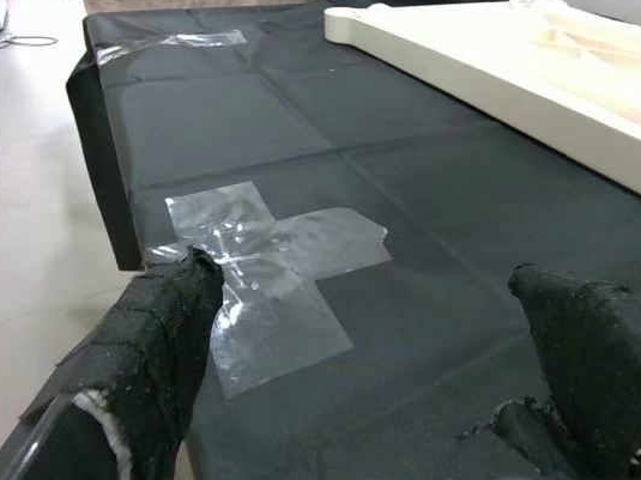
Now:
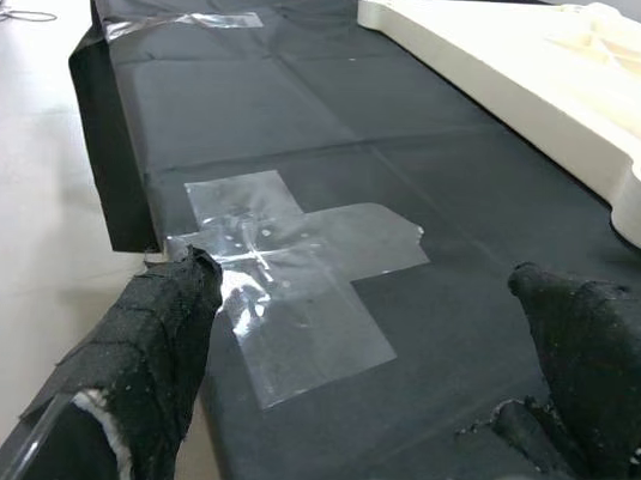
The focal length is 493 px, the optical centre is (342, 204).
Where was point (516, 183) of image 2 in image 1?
[482, 181]
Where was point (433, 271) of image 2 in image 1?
[394, 267]
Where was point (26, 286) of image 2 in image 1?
[36, 305]
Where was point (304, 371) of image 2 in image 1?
[268, 363]
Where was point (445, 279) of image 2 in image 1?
[404, 275]
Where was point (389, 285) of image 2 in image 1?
[352, 282]
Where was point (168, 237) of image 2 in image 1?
[148, 248]
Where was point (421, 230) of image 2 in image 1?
[385, 230]
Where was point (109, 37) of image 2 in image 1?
[99, 62]
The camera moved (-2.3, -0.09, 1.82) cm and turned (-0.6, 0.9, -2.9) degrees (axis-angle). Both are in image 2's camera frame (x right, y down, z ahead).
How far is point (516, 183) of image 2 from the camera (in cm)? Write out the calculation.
Match in image 1: (482, 181)
Lens distortion: small
With the camera's turn undone = (482, 181) rotated by (0.6, -0.9, 2.9) degrees = (475, 183)
Shift in x = 475 - 516 = -41 px
Pixels from centre = 475 - 342 = 133 px
Depth = (focal length * move right - pixels from centre * move ahead) / shift = (493 * (-2.3) - 133 * 1.82) / (-41) = (-1133.9 - 242.06) / (-41) = -1375.96 / (-41) = 33.6 cm
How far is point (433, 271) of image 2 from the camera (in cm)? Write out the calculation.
Match in image 1: (394, 267)
Lens distortion: small
With the camera's turn undone = (394, 267) rotated by (0.6, -0.9, 2.9) degrees = (383, 264)
Shift in x = 383 - 433 = -50 px
Pixels from centre = 383 - 342 = 41 px
Depth = (focal length * move right - pixels from centre * move ahead) / shift = (493 * (-2.3) - 41 * 1.82) / (-50) = (-1133.9 - 74.62) / (-50) = -1208.52 / (-50) = 24.2 cm
